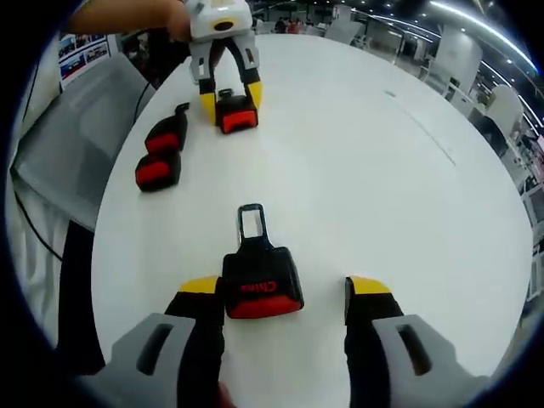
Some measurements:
Prompt: From where this photo was taken, how far away is the spot at [331, 291]? [inches]
Response: The depth of the spot at [331, 291] is 5.1 inches.

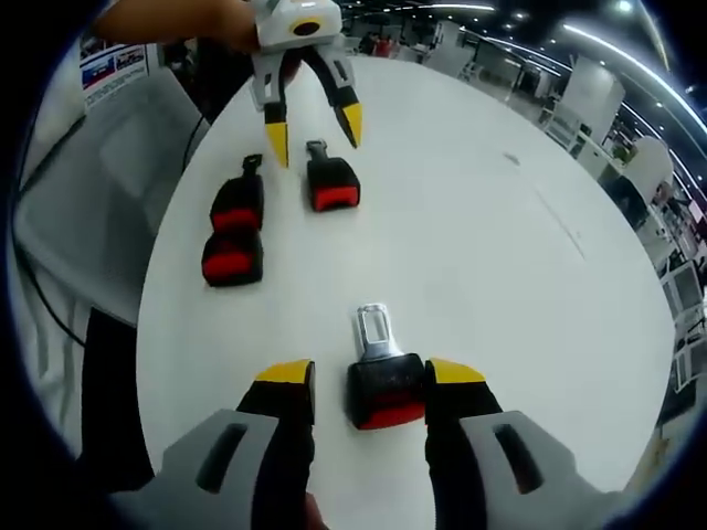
Prompt: From where this photo was taken, how far away is the spot at [272, 292]? [inches]
Response: The depth of the spot at [272, 292] is 7.3 inches.

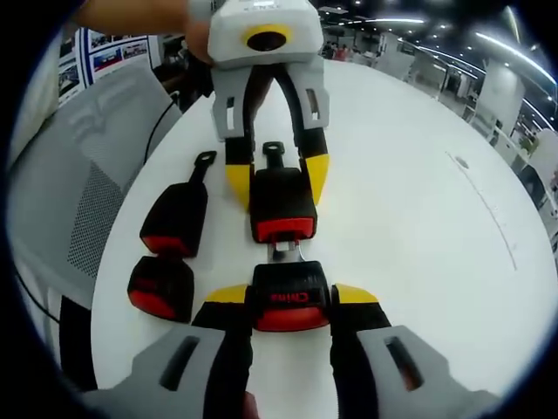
Prompt: From where this photo was taken, how far away is the spot at [196, 168]? [inches]
Response: The depth of the spot at [196, 168] is 8.2 inches.

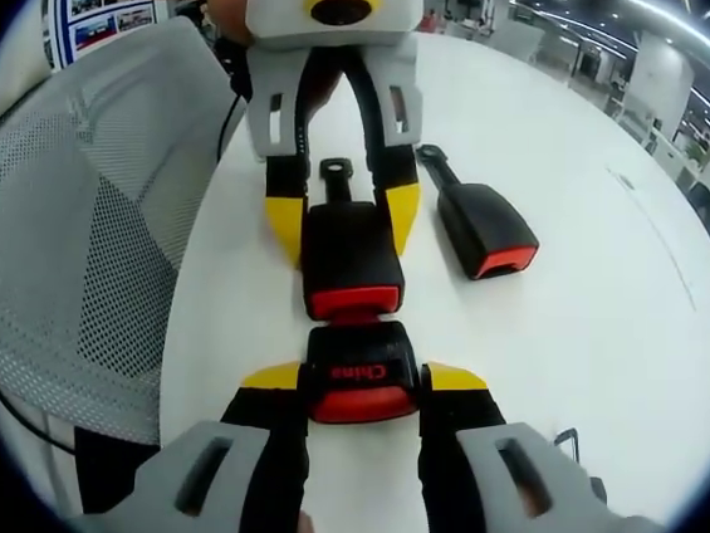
Prompt: From where this photo was taken, how far away is the spot at [318, 88]? [inches]
Response: The depth of the spot at [318, 88] is 5.0 inches.

